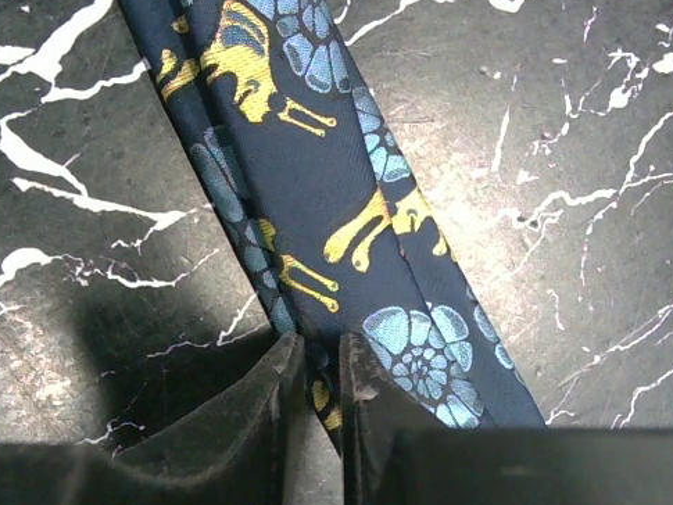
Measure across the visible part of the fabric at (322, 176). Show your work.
True span ~ 4.9 cm
Edges: (223, 226), (394, 141)
Span in the image = sqrt((394 - 223)**2 + (226 - 141)**2) = 191 px
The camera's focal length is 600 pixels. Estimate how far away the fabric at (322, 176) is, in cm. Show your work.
Distance = focal length * true span / span in the image = 600 * 4.9 / 191 = 15.4 cm
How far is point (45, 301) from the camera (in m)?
0.14
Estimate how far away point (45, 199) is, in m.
0.13
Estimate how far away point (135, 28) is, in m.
0.14
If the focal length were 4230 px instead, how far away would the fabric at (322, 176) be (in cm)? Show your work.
Distance = focal length * true span / span in the image = 4230 * 4.9 / 191 = 108.5 cm
